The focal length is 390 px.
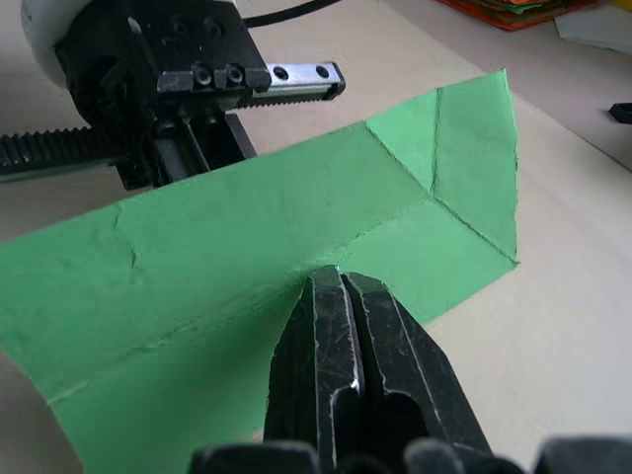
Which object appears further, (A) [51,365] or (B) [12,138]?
(B) [12,138]

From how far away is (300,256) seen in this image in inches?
4.31

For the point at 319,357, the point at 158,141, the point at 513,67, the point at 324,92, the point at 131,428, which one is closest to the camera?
the point at 319,357

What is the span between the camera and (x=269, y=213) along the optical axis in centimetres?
10.6

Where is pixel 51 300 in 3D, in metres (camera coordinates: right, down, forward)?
(-0.057, 0.014, 0.082)

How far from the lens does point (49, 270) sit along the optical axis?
0.082 metres

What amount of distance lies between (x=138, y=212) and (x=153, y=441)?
0.176ft

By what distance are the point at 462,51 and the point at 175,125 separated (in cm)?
24.3

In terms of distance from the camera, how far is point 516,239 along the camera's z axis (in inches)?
5.60

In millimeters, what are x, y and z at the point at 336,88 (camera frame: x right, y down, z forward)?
(8, -57, 150)

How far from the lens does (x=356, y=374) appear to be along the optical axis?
2.42 inches

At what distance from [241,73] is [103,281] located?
0.228ft

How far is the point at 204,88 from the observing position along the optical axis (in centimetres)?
10.7

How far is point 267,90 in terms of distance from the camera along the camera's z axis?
12.2 centimetres

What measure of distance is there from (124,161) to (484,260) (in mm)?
127

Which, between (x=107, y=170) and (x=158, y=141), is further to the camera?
(x=107, y=170)

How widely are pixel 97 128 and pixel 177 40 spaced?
40 millimetres

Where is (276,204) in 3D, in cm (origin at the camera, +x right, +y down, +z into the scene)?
(-1.1, -0.8, 10.7)

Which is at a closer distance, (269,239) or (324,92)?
(269,239)

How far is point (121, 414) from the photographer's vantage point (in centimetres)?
8.8

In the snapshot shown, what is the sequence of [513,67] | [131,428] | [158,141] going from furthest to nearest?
[513,67]
[158,141]
[131,428]

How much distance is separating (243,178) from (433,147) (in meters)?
0.068

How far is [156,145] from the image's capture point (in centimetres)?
10.9
